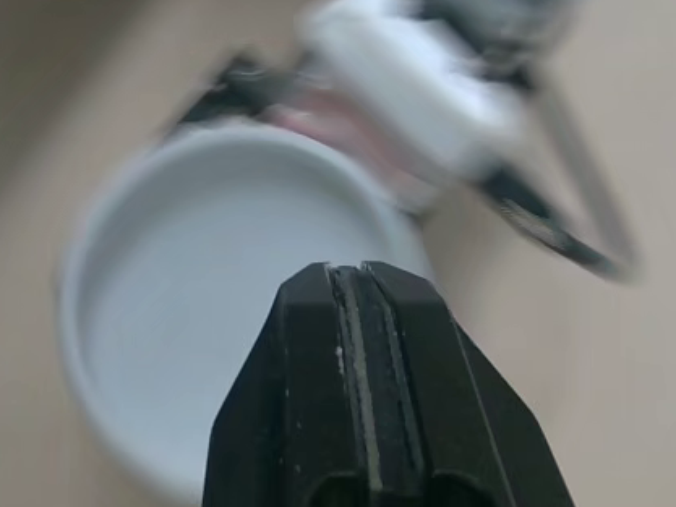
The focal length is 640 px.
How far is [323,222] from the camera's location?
129 millimetres

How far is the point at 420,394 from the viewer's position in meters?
0.064

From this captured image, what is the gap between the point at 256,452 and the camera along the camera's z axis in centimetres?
6.2

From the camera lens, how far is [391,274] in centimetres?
8.4

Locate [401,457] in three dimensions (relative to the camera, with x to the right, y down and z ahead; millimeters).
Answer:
(6, 19, 60)

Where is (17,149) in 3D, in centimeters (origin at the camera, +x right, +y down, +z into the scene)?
(-12.0, -3.9, 22.7)

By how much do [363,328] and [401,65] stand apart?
3.63 inches

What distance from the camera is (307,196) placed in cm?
12.8

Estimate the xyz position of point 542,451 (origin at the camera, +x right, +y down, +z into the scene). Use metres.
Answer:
(0.020, 0.020, 0.065)

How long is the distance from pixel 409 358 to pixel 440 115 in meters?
0.091

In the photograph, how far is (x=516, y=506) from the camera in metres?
0.059

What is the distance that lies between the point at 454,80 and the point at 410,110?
0.050ft

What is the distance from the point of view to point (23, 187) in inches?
8.94

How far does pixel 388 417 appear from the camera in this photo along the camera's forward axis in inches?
2.47

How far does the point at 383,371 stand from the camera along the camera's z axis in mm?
67
